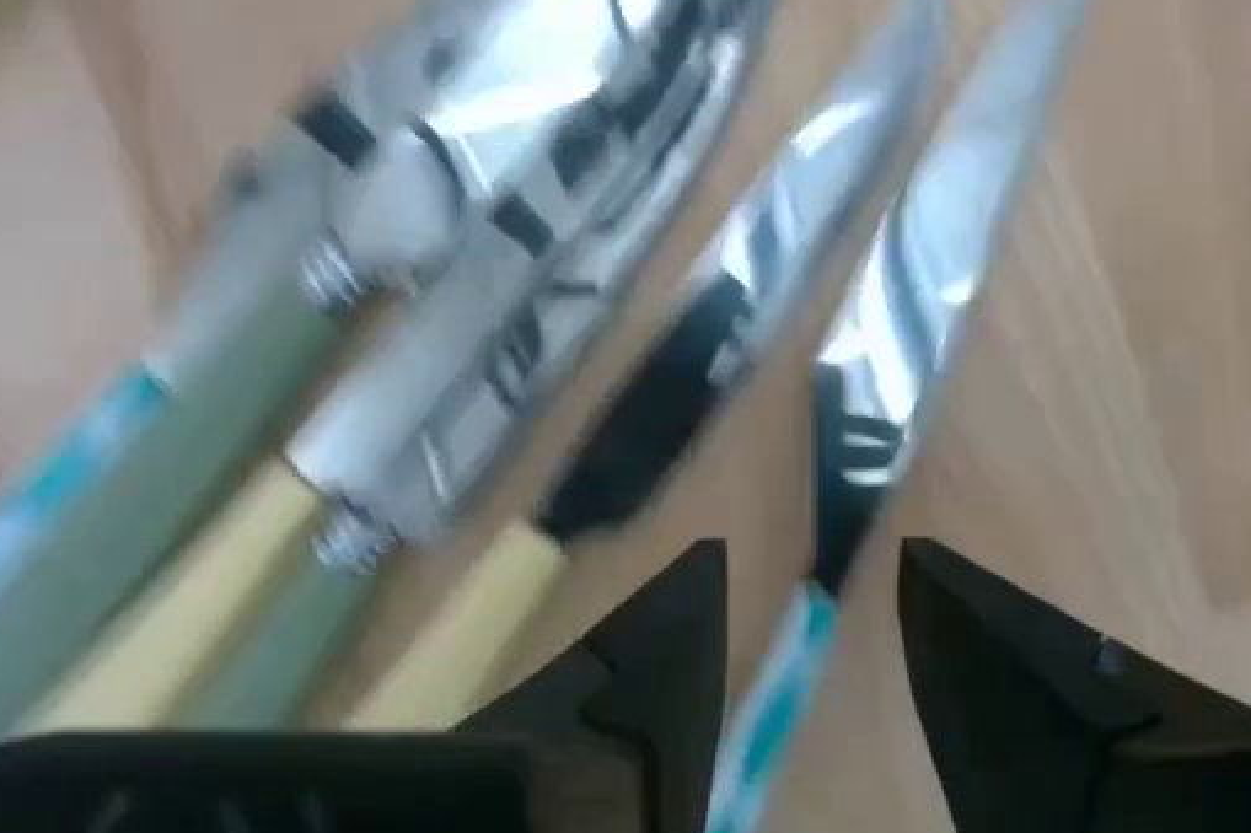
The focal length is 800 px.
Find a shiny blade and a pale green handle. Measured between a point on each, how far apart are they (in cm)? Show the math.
Shiny blade: at (755, 271), depth ~ 12.2 cm
Pale green handle: at (109, 541), depth ~ 12.5 cm
Gap across the image ~ 11.0 cm
Depth gap = 12.5 - 12.2 = 0.3 cm
Distance = sqrt(gap across the image**2 + depth gap**2) = sqrt(11.0**2 + 0.3**2) = 11.0 cm
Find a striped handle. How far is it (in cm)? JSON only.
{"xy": [770, 711], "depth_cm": 13.0}
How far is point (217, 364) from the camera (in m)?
0.123
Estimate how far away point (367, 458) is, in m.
0.124
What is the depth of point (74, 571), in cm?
12.5
